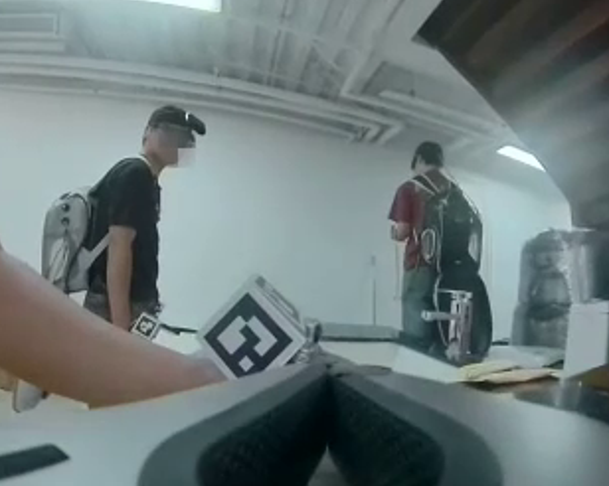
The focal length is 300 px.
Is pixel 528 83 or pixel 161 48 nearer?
pixel 528 83

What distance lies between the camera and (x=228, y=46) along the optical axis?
226.0cm

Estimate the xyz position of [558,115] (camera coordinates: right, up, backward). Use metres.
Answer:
(1.684, 0.821, -1.493)

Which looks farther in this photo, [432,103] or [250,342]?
[432,103]

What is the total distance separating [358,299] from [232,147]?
6.170 feet

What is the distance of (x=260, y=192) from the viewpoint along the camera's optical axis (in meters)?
2.74

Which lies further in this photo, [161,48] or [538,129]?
[161,48]

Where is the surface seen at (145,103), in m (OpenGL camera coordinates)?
(-1.589, 1.340, -2.602)

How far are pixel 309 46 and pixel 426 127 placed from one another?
1455 millimetres

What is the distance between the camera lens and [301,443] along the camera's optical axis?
0.10 m

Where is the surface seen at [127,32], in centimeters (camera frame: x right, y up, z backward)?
(-159.7, 180.9, -208.1)

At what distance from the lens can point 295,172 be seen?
9.260 ft

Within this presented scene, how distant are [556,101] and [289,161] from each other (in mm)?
2257

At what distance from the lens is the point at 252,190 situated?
2.73 meters

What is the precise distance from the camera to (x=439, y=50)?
66.41 inches

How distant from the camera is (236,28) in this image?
204.9 cm

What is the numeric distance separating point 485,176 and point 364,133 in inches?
67.02

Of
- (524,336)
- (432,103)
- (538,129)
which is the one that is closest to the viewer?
(524,336)

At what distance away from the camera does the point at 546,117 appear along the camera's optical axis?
1567 millimetres

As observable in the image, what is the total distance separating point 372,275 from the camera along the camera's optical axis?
2.87m

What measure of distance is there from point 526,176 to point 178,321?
4509mm

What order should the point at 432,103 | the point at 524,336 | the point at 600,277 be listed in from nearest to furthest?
the point at 600,277
the point at 524,336
the point at 432,103

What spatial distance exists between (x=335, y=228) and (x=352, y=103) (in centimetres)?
120.1
